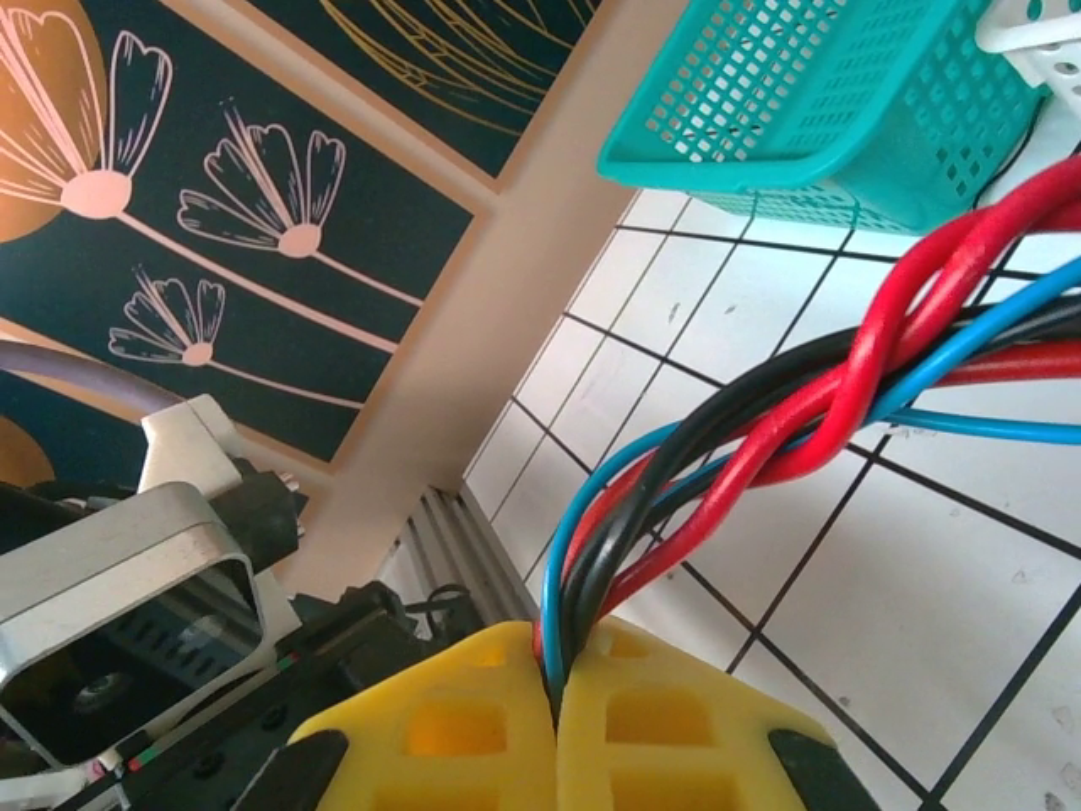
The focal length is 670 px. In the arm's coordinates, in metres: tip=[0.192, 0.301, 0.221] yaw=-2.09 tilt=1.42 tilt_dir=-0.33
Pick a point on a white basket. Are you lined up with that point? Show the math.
White basket: at (1034, 32)
Going straight down, the gripper lands: below the picture
Gap right in the picture ≈ 0.139 m
Gap up in the picture ≈ 0.223 m
Picture right, in the arm's axes = (cos(yaw), sin(yaw)) = (cos(-2.09), sin(-2.09)) = (-0.496, -0.868)
Picture up, in the arm's axes = (-sin(yaw), cos(yaw)) = (0.868, -0.496)
Move = gap right * picture right + gap up * picture up = 0.139 * (-0.496, -0.868) + 0.223 * (0.868, -0.496) = (0.125, -0.231) m
Target = tip + move = (0.192, 0.301) + (0.125, -0.231) = (0.317, 0.070) m
Distance to move = sqrt(0.125^2 + (-0.231)^2) = 0.263 m
Lined up (within 0.02 m)? 0.263 >= 0.02, so no
